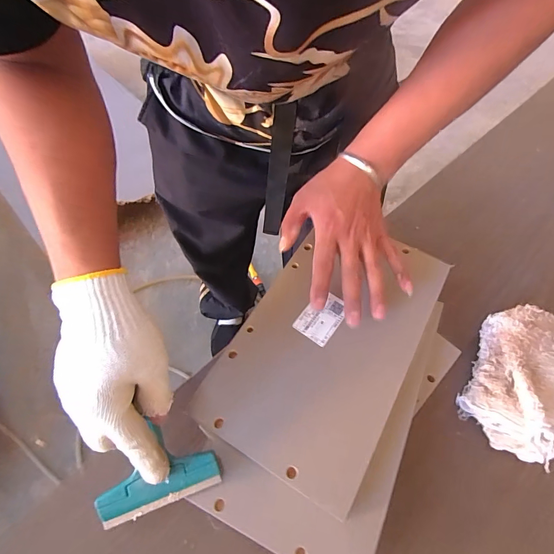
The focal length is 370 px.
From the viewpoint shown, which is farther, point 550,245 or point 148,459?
point 550,245

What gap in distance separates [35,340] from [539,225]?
1.303m

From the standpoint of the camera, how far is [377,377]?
0.370 meters

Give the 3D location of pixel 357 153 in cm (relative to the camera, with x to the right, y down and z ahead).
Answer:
(8.8, -13.6, 39.9)

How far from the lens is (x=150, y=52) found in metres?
0.290

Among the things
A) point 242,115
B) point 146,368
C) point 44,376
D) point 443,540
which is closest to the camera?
point 146,368

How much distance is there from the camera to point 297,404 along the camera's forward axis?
0.356m

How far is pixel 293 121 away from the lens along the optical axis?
20.35 inches

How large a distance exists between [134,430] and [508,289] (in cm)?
47.4

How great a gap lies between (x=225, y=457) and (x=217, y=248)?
1.719ft

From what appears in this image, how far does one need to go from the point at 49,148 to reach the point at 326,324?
0.995ft

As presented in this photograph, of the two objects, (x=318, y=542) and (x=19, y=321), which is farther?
(x=19, y=321)

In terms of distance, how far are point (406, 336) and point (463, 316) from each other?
118 millimetres

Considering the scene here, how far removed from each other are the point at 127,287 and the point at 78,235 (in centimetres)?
5.6

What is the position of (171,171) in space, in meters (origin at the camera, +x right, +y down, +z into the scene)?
(-0.177, -0.178, 0.615)

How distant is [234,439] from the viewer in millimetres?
338

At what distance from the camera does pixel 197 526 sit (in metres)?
0.341

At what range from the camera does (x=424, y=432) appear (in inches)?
15.38

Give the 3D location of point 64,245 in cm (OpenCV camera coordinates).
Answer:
(-16.8, -2.5, 29.0)

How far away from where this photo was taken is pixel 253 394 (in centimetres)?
35.9

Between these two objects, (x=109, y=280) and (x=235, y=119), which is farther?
(x=235, y=119)

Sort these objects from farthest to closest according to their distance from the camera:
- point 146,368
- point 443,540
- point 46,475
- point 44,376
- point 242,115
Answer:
point 44,376
point 46,475
point 242,115
point 443,540
point 146,368

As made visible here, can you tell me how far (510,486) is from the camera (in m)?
0.363
